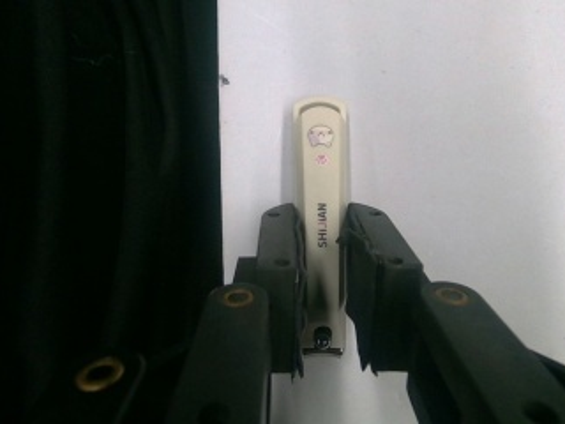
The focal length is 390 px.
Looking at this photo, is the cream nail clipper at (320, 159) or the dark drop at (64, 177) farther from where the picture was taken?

the dark drop

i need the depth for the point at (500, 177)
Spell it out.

eleven centimetres

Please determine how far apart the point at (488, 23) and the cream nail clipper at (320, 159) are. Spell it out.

seven centimetres

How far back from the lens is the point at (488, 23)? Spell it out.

twelve centimetres

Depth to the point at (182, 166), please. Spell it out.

thirteen centimetres

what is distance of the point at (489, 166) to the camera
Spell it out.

eleven centimetres

